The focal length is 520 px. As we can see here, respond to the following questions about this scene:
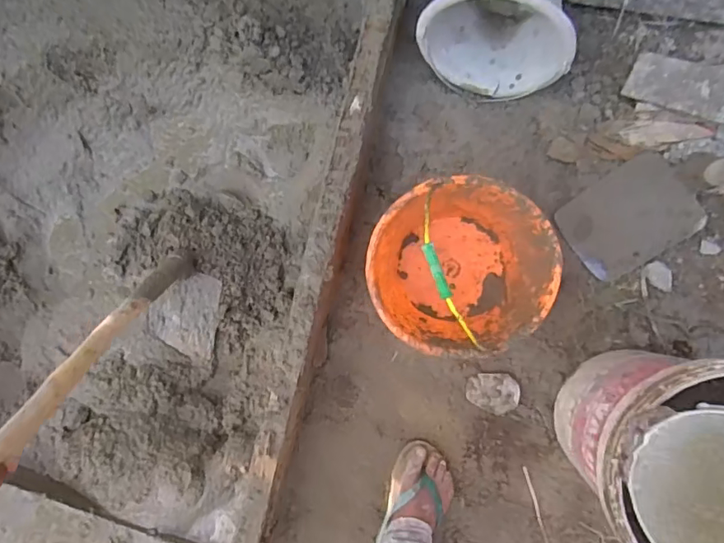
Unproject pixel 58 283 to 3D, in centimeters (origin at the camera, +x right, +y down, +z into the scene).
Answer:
(-69.8, 2.9, 113.4)

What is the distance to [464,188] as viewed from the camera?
86.9 cm

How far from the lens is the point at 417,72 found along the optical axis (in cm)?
109.5

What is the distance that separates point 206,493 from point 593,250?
876 millimetres

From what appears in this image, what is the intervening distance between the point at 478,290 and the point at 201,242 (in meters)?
0.578

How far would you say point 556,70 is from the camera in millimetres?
983

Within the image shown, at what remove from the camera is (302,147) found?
1.081 m

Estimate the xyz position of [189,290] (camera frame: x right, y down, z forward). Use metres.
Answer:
(-0.368, 0.041, 1.080)

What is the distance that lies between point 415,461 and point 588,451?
32.8 centimetres

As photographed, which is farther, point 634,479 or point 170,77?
point 170,77

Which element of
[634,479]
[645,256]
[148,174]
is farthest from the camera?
[148,174]

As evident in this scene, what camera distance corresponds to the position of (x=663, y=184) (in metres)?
1.020

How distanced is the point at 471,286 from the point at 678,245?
0.379 m

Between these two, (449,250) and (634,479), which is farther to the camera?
(449,250)

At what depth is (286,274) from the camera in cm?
108.0

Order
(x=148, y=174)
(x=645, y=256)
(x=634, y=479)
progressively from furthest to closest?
(x=148, y=174)
(x=645, y=256)
(x=634, y=479)

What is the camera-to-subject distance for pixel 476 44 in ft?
3.501

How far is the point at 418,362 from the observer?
3.500 feet

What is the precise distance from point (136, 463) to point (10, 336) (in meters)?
0.444

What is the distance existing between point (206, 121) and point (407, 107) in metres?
0.431

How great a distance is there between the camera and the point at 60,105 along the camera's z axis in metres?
1.059

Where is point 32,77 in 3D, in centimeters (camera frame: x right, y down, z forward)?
(-67.7, -40.0, 101.1)
